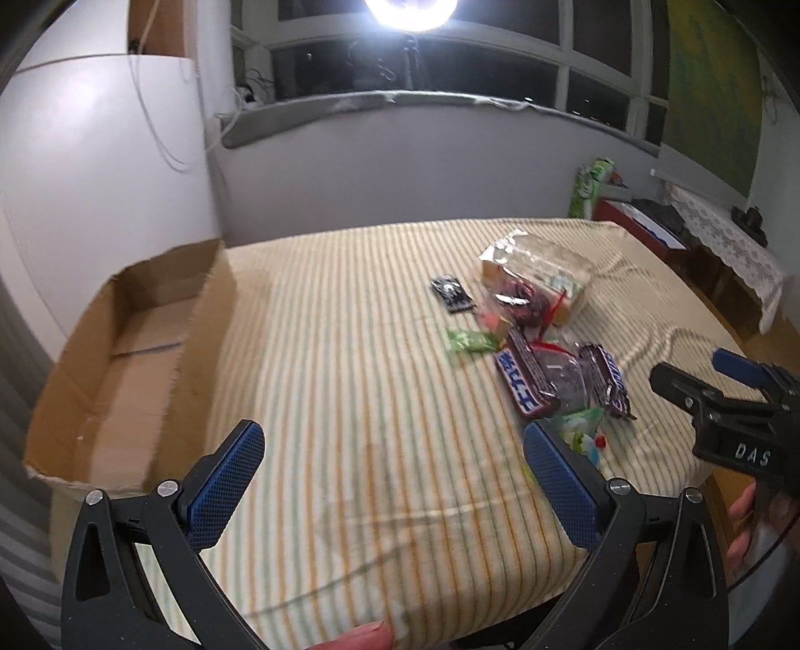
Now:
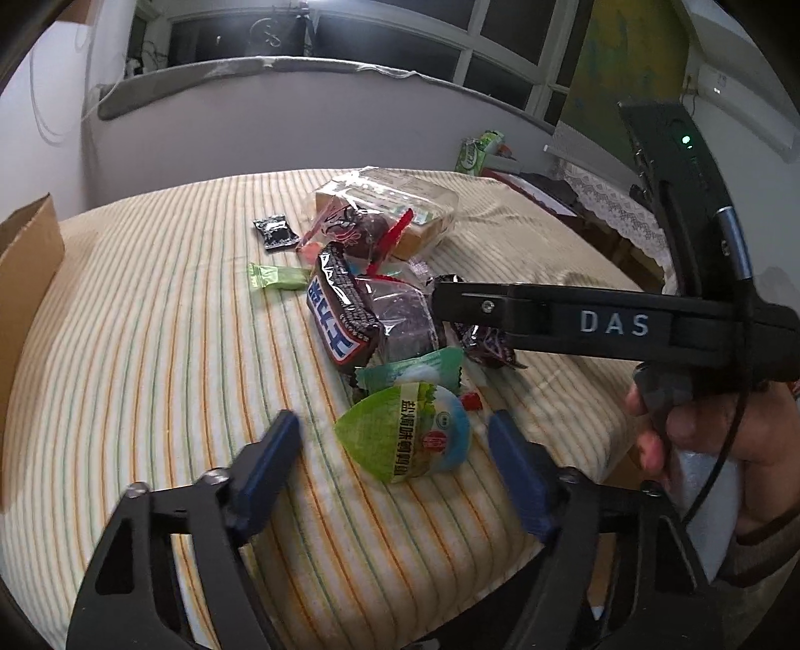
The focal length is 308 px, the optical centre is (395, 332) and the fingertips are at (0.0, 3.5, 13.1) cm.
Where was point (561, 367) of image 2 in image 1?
[659, 417]
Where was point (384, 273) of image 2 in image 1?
[546, 340]
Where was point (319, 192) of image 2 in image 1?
[484, 259]
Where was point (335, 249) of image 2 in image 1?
[519, 328]
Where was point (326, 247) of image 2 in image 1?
[512, 325]
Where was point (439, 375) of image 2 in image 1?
[588, 426]
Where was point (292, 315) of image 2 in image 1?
[482, 374]
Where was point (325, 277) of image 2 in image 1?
[518, 353]
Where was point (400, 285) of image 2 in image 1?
[561, 354]
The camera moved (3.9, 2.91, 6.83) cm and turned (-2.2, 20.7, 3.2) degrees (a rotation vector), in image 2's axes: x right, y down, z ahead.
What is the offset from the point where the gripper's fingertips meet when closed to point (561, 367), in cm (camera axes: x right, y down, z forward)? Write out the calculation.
Same point in image 1: (659, 417)
Lens distortion: too large to triangulate
Depth by eye ≈ 17.1 cm
Right of the camera ≈ 10.4 cm
Down from the camera ≈ 2.2 cm
Offset = (right, down, depth) - fingertips = (10.4, 2.2, 17.1) - (0.0, 3.5, 13.1) = (10.4, -1.3, 4.0) cm
Between the fingers? no
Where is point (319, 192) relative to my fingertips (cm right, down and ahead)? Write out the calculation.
Same point in image 1: (484, 259)
Lens distortion: too large to triangulate
Depth by eye ≈ 22.2 cm
Right of the camera ≈ -6.0 cm
Down from the camera ≈ -11.2 cm
Offset = (right, down, depth) - fingertips = (-6.0, -11.2, 22.2) - (0.0, 3.5, 13.1) = (-6.0, -14.7, 9.1) cm
Between the fingers? no
